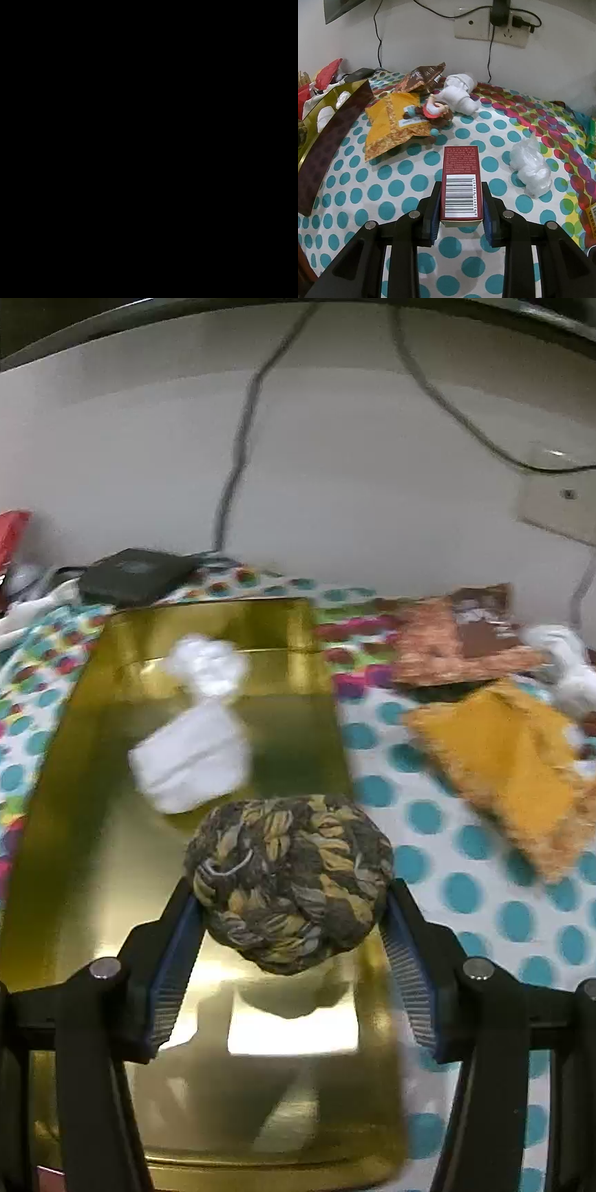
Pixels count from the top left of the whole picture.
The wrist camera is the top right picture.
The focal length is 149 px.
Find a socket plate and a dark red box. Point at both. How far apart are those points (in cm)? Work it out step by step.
Socket plate: pixel (473, 30), depth ~ 26.3 cm
Dark red box: pixel (461, 177), depth ~ 10.6 cm
Offset across the image ~ 29.6 cm
Depth offset = 26.3 - 10.6 = 15.7 cm
Distance = sqrt(offset across the image**2 + depth offset**2) = sqrt(29.6**2 + 15.7**2) = 33.5 cm
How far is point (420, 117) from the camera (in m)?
0.210
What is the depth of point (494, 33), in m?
0.250
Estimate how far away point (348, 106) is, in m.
0.236
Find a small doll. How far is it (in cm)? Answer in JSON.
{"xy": [437, 112], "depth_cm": 19.2}
